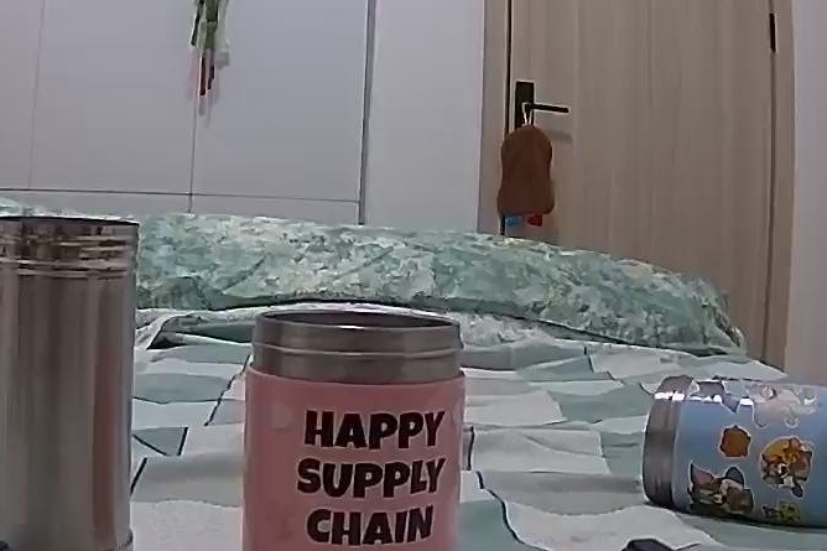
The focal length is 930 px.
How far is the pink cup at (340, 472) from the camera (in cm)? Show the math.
True size ≈ 7.7 cm
Edge pixels: (245, 471), (459, 475)
Size in pixels = √((459 − 245)² + (475 − 471)²) = 214 px
Distance from the camera = focal length × true size / size in pixels = 930 × 7.7 / 214 = 33.5 cm
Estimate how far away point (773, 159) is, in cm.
240.6
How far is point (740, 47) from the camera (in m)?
2.380
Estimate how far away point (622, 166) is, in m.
2.393
